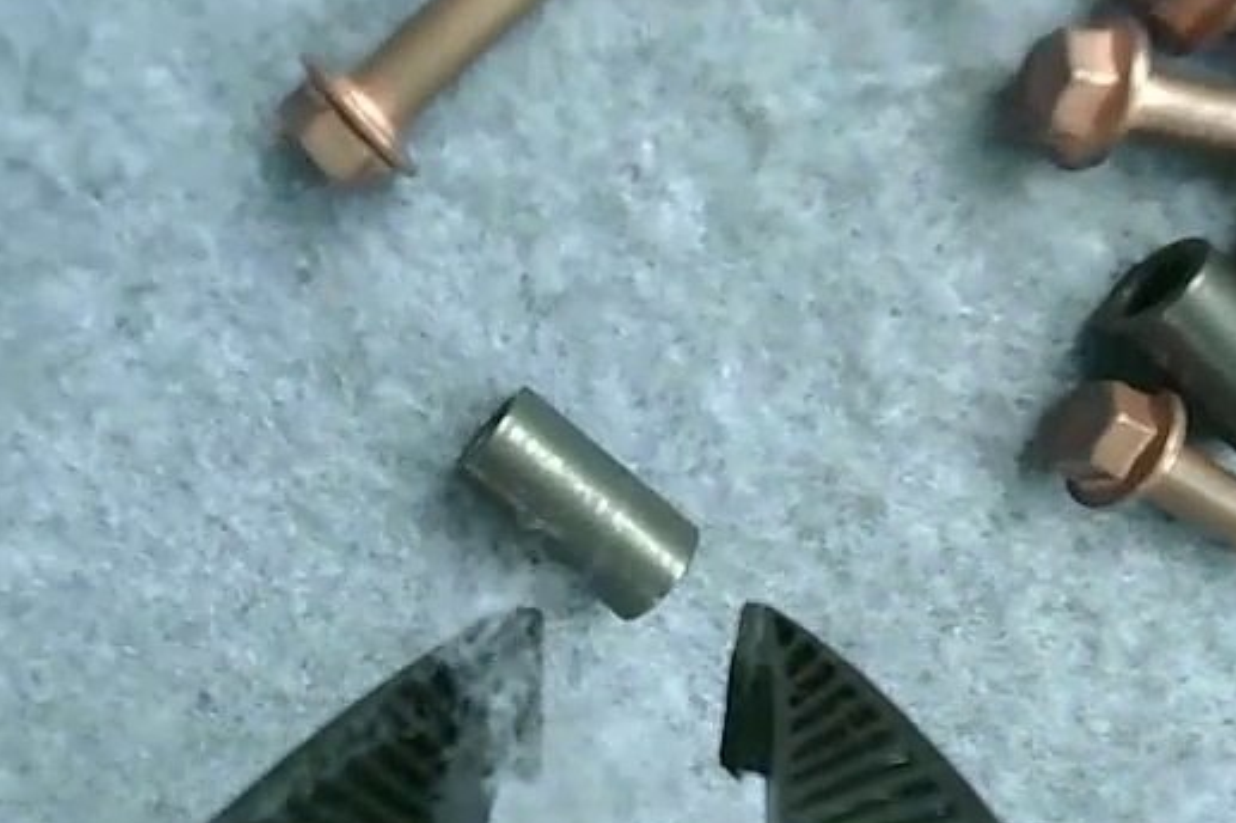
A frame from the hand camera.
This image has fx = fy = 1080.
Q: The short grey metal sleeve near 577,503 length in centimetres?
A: 3.5
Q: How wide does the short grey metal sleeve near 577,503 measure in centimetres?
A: 1.6
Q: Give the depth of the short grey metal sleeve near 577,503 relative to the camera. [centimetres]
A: 14.8
